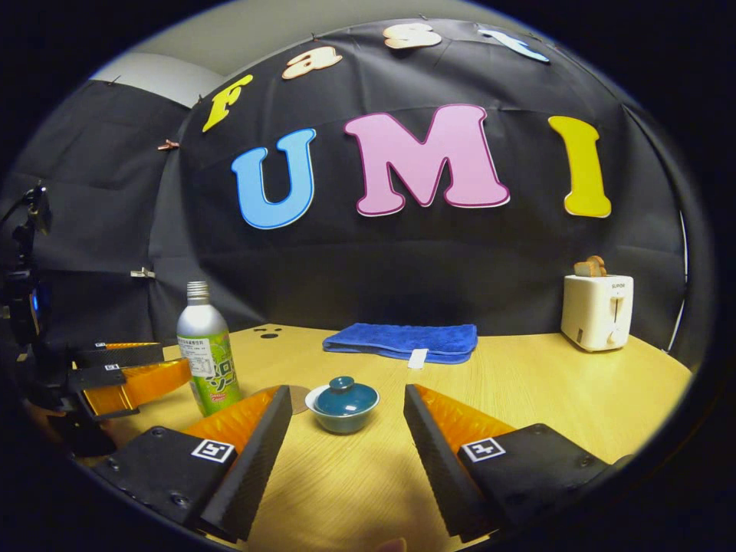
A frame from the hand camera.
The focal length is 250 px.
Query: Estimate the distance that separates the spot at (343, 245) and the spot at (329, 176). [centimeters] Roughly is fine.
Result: 21 cm
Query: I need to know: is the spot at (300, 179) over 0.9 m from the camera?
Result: no
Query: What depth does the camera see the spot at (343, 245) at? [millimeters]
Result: 629 mm
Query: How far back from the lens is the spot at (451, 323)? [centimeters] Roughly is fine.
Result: 59 cm
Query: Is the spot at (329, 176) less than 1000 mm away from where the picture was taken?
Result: yes
